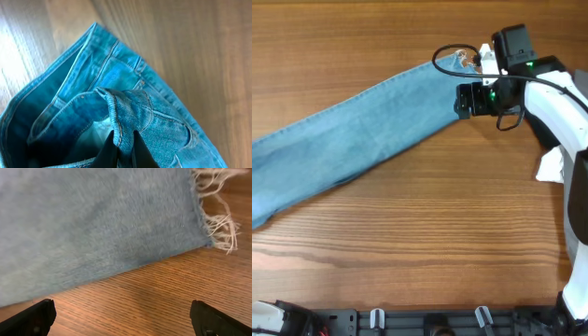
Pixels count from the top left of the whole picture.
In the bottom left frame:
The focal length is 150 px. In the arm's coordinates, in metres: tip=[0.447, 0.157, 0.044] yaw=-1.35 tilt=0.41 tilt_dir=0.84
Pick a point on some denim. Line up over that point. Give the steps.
Denim: at (77, 222)
Where the gripper would land: (136, 281)
Gap right in the image ~ -0.061 m
Gap up in the image ~ 0.057 m
Image right, in the arm's axes = (cos(yaw), sin(yaw)) = (cos(-1.35), sin(-1.35)) = (0.219, -0.976)
Image up, in the arm's axes = (-sin(yaw), cos(yaw)) = (0.976, 0.219)
Move = gap right * image right + gap up * image up = -0.061 * (0.219, -0.976) + 0.057 * (0.976, 0.219) = (0.042, 0.072) m
Goal = tip + move = (0.447, 0.157) + (0.042, 0.072) = (0.489, 0.229) m
Length of the move = sqrt(0.042**2 + 0.072**2) = 0.083 m
Lined up before moving (within 0.02 m)? 0.083 >= 0.02, so no
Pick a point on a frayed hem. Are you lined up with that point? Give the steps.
Frayed hem: at (212, 218)
Where the gripper would land: (136, 281)
Gap right in the image ~ 0.061 m
Gap up in the image ~ 0.058 m
Image right, in the arm's axes = (cos(yaw), sin(yaw)) = (cos(-1.35), sin(-1.35)) = (0.219, -0.976)
Image up, in the arm's axes = (-sin(yaw), cos(yaw)) = (0.976, 0.219)
Move = gap right * image right + gap up * image up = 0.061 * (0.219, -0.976) + 0.058 * (0.976, 0.219) = (0.070, -0.047) m
Goal = tip + move = (0.447, 0.157) + (0.070, -0.047) = (0.517, 0.110) m
Length of the move = sqrt(0.070**2 + (-0.047)**2) = 0.084 m
Lined up (within 0.02 m)? 0.084 >= 0.02, so no
